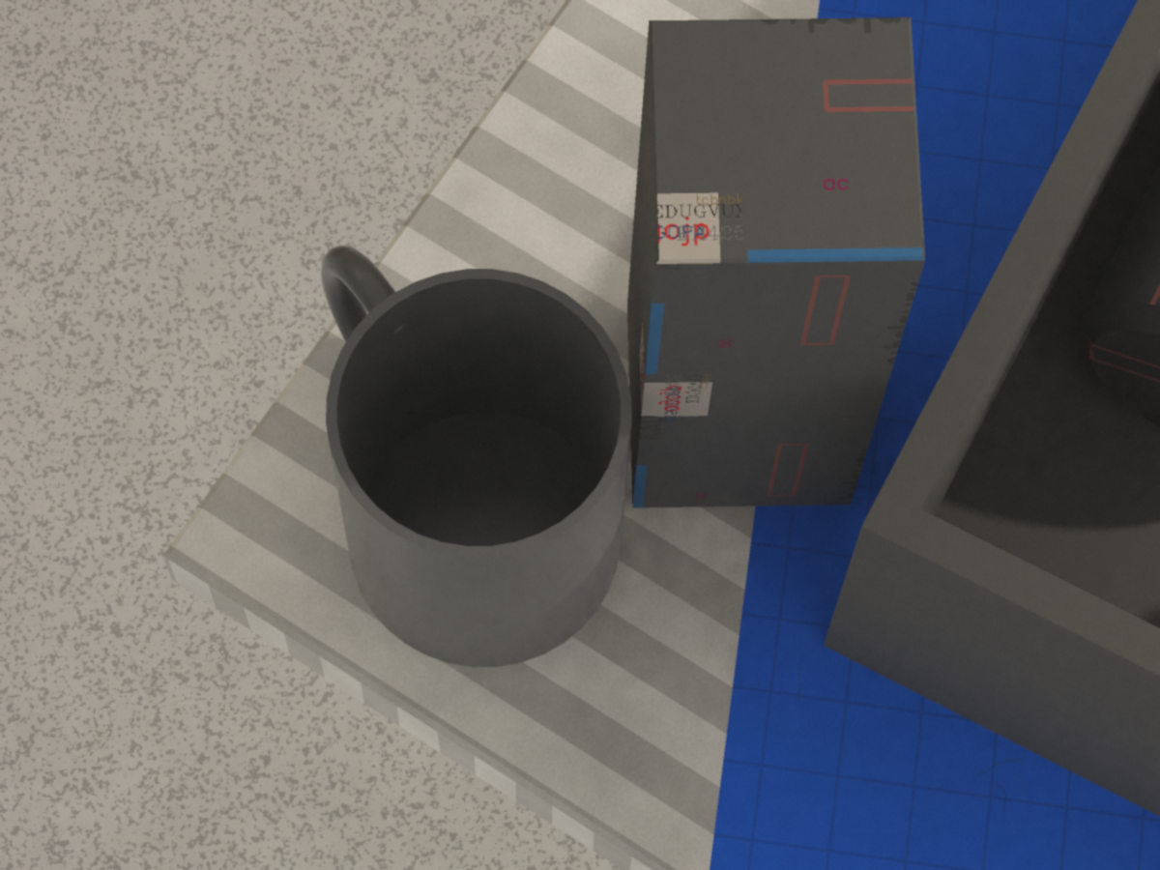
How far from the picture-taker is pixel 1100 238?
1016mm

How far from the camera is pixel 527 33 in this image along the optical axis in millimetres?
1902

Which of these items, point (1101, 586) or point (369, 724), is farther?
point (369, 724)

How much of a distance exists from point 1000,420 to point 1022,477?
0.019 m

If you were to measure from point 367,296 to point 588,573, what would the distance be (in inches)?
4.03

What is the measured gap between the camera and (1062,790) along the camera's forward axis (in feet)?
3.152

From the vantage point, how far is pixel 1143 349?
0.945 meters

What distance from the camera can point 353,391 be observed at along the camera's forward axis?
904 mm

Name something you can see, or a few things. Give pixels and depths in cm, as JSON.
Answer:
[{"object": "mug", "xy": [476, 457], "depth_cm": 98.8}]

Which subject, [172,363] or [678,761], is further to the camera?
[172,363]

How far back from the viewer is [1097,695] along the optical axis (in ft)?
2.913

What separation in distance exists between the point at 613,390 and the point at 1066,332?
18.2 cm

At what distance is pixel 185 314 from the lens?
1.841 meters

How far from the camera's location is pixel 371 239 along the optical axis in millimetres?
1858

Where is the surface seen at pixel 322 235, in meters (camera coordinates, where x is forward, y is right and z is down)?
(1.858, -0.149, -0.115)

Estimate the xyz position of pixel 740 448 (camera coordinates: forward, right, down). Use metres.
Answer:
(0.935, 0.047, 0.004)

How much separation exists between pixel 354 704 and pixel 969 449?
0.825m

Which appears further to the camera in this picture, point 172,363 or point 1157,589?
point 172,363
